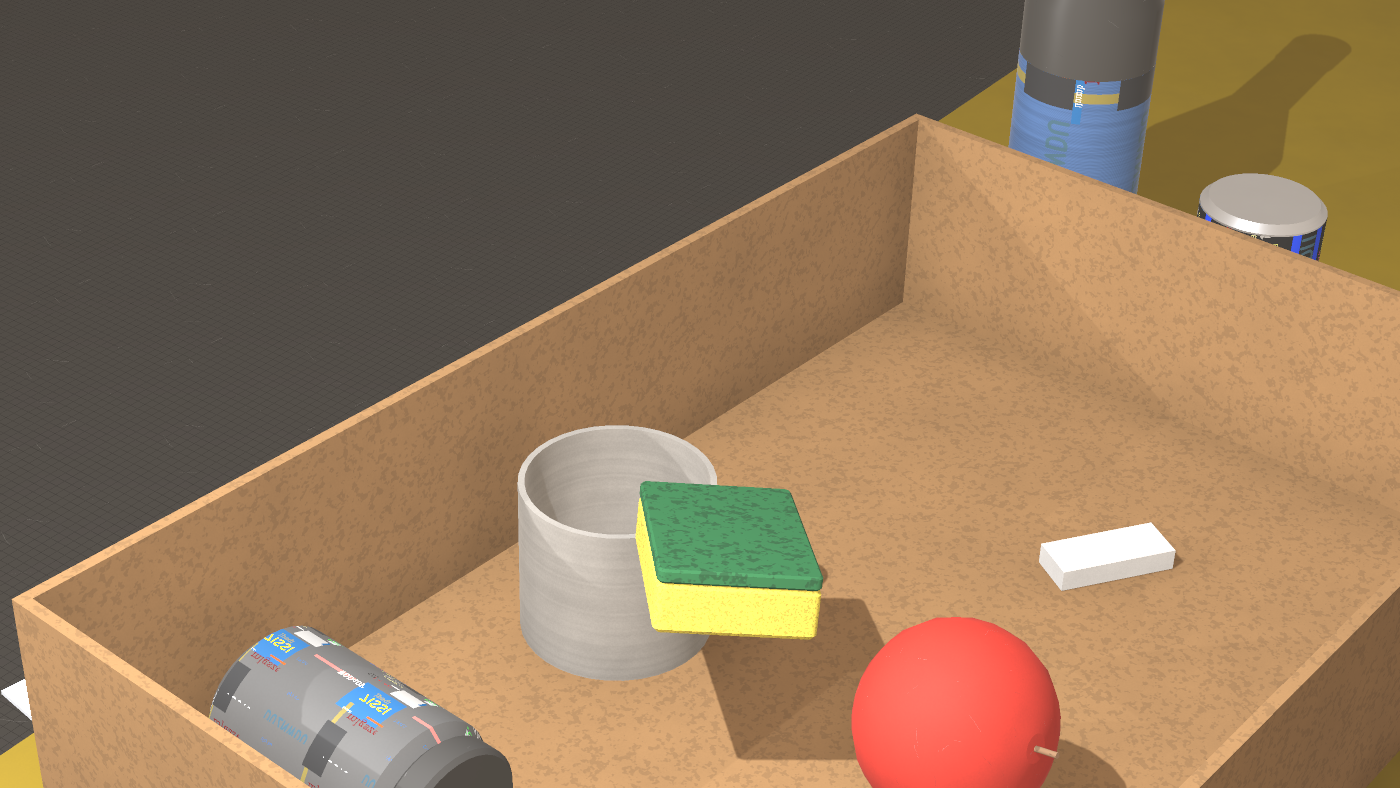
Query: Depth reading at the block at (1106, 556) (cm)?
Result: 110.7 cm
Query: Pixel (1270, 406) and the sponge at (727, 561): which one is nearer to the camera?
Result: the sponge at (727, 561)
Query: I'd like the distance from the camera to the mug at (597, 572). Measure in cm.
Result: 100.5 cm
Query: Pixel (505, 475) — depth (cm)?
Result: 109.6 cm
